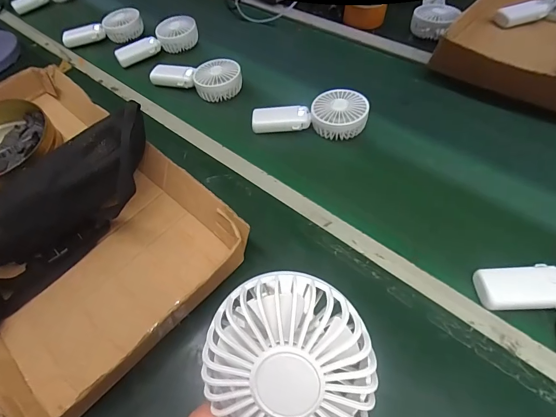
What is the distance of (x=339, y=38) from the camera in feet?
2.47

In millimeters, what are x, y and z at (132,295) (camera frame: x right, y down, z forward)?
(-177, 105, 408)

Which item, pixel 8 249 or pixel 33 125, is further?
pixel 33 125

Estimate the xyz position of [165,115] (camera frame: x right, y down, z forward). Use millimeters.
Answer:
(-199, -165, 598)

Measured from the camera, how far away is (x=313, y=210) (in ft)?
1.60

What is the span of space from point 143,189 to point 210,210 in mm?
133

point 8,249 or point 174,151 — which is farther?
point 174,151

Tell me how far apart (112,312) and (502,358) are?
41.8cm

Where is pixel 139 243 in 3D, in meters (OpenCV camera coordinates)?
(-0.186, 0.047, 0.451)

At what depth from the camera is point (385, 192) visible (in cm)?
53.8

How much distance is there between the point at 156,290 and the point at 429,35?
2.301 feet

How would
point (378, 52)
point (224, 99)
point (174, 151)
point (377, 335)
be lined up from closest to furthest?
point (377, 335), point (174, 151), point (224, 99), point (378, 52)

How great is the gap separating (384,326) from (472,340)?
88 mm

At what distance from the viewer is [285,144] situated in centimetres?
57.2

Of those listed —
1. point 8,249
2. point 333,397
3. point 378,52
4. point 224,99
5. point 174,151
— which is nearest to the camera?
point 333,397

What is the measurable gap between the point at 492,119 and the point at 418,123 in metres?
0.11

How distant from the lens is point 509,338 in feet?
1.29

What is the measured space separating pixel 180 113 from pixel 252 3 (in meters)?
0.38

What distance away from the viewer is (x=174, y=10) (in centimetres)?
84.6

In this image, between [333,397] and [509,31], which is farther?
[509,31]

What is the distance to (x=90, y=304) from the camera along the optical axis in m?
0.40

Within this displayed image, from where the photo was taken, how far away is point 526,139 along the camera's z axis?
0.56m

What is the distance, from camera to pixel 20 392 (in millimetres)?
331
